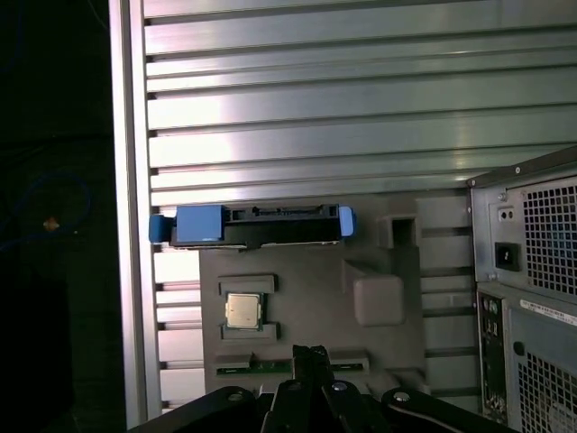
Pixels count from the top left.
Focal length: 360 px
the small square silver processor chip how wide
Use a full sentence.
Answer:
The real-world width of the small square silver processor chip is close to 1.3 inches.
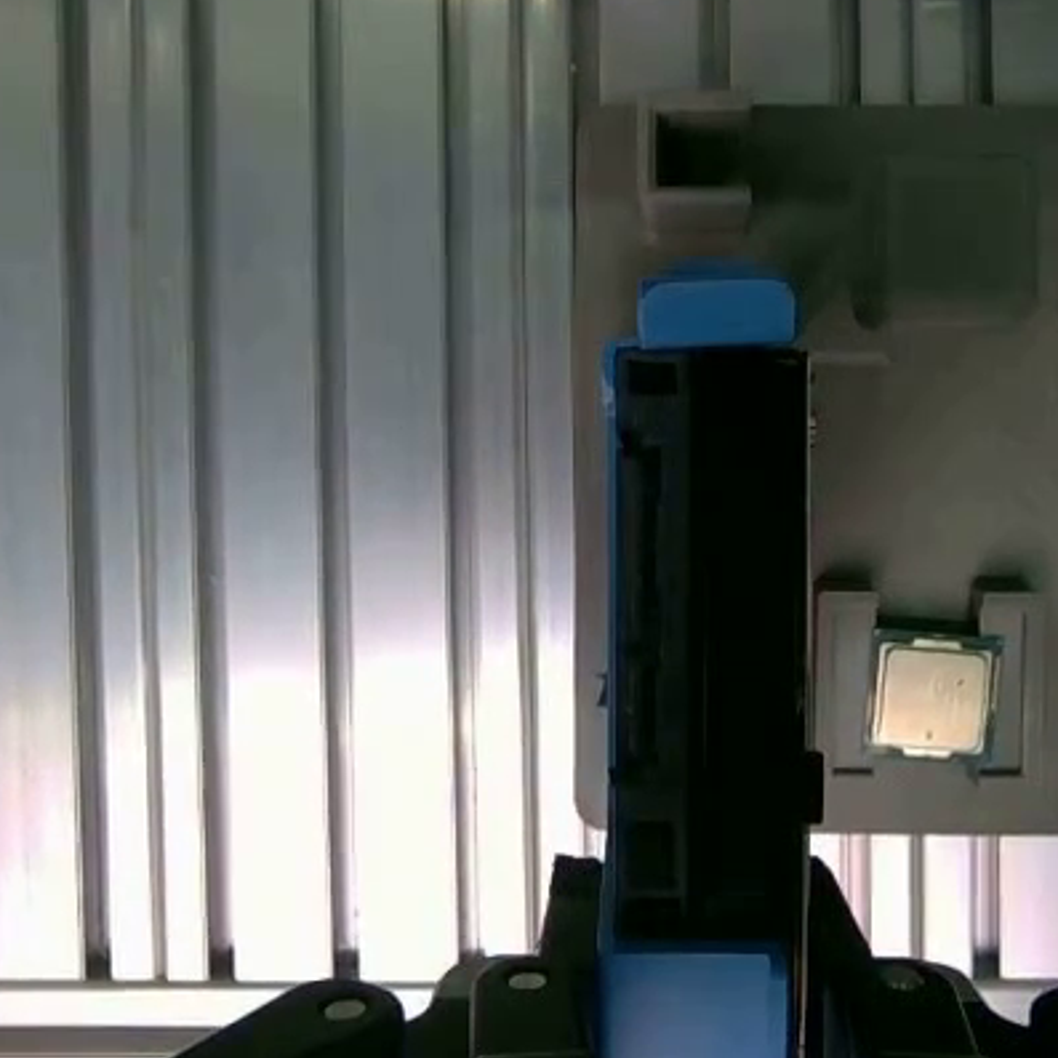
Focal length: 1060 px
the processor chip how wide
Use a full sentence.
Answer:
The real-world width of the processor chip is close to 1.4 inches.
